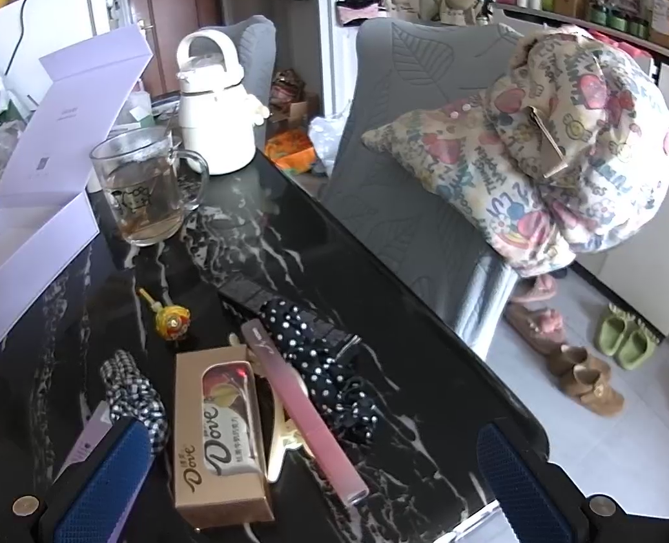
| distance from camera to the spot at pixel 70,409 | 23 cm |
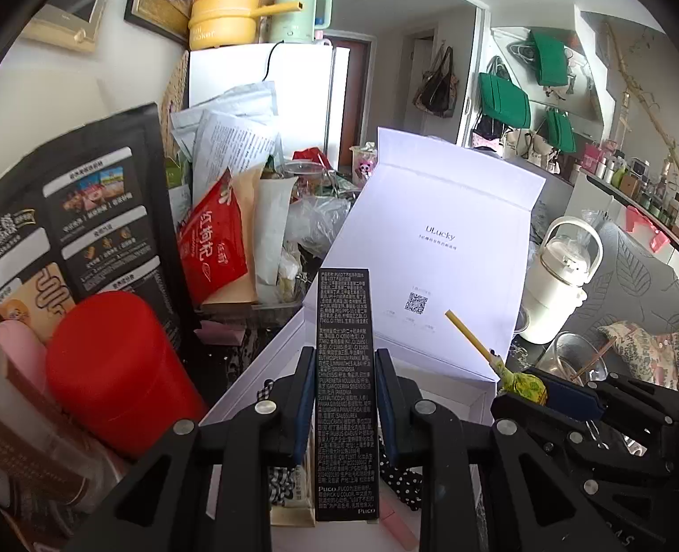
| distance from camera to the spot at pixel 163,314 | 23 cm |
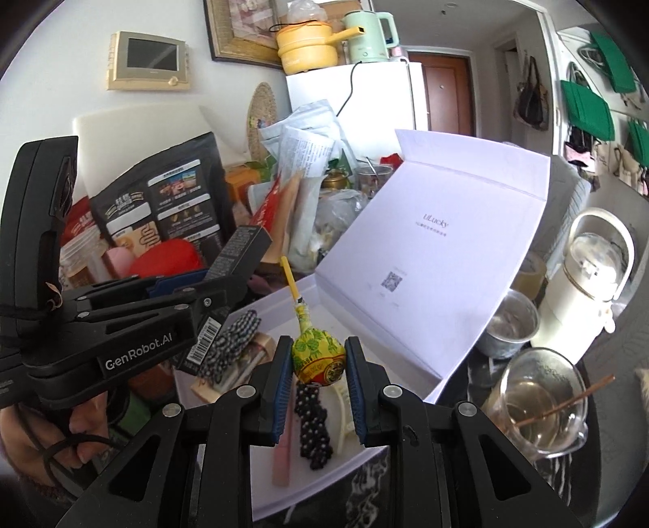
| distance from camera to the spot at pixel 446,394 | 23 cm |
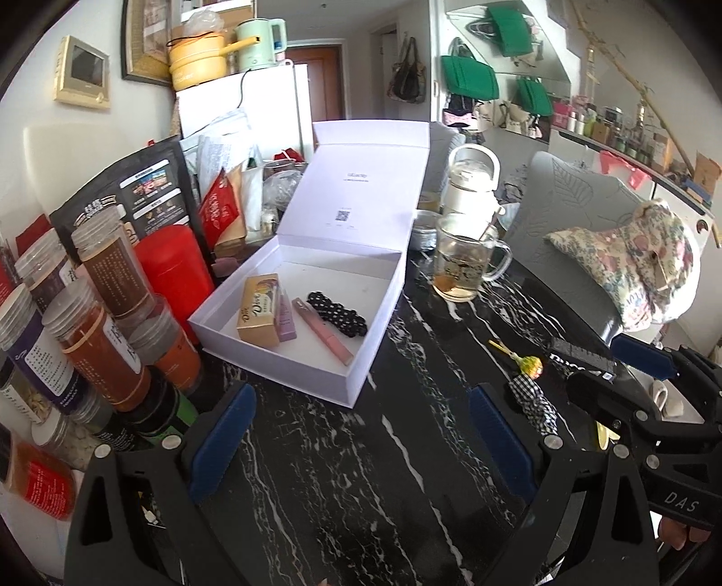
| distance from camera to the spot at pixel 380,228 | 41 cm |
